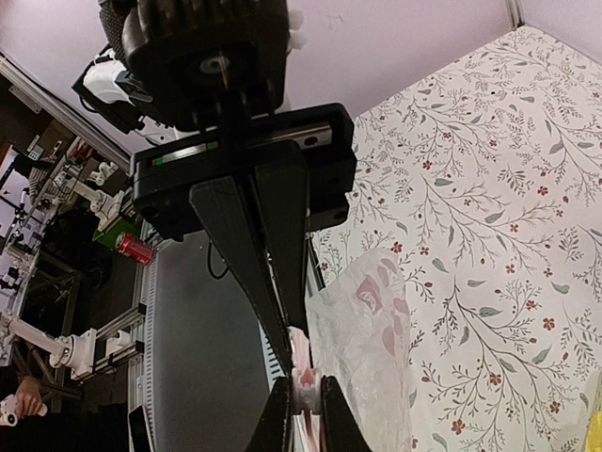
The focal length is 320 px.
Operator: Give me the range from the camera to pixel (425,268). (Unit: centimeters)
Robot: 44 centimeters.
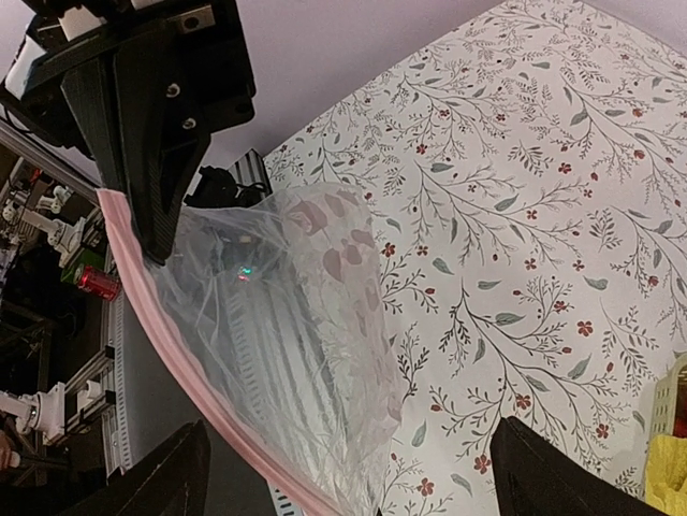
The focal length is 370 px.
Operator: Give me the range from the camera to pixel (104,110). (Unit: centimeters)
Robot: 10 centimeters.
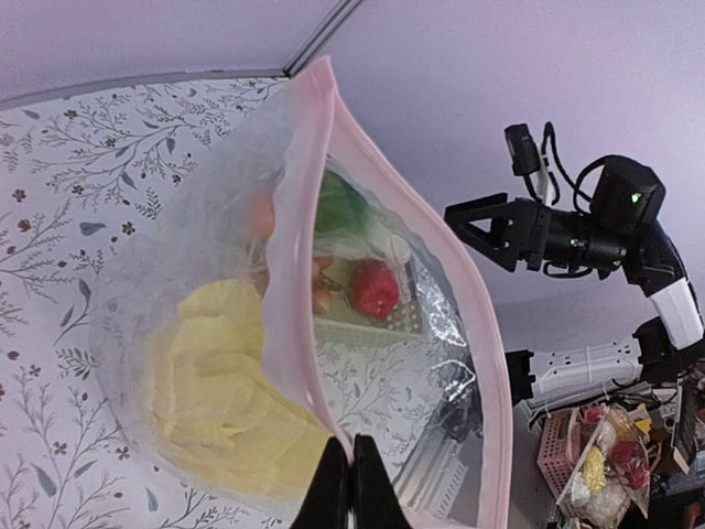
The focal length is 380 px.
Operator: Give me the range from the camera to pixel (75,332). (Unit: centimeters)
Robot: 30 centimeters.
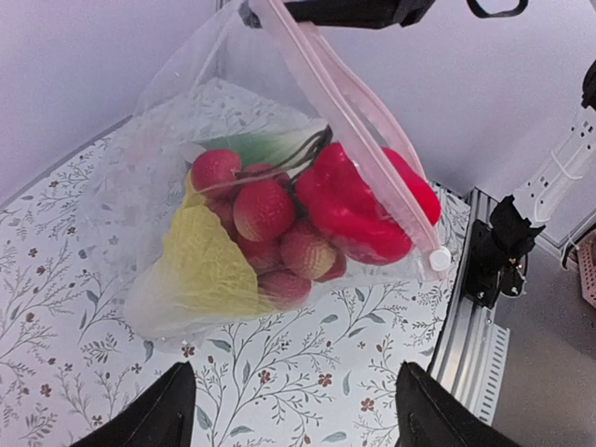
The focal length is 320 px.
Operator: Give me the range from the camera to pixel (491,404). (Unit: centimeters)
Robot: 35 centimeters.
